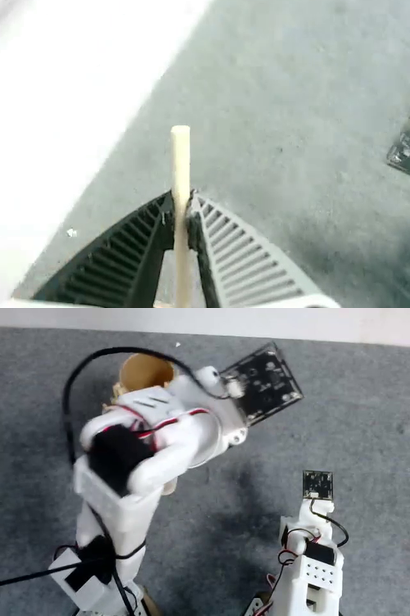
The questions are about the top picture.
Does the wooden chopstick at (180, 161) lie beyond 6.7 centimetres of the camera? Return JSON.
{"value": true}
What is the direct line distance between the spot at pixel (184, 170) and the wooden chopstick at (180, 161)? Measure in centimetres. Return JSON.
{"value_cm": 0.4}
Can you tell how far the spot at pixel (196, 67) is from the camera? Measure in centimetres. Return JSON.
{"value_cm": 54.0}
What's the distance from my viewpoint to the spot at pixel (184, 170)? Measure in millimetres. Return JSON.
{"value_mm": 131}
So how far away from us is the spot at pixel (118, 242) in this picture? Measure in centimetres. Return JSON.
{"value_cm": 10.4}
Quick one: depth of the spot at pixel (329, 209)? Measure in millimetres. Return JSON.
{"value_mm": 369}
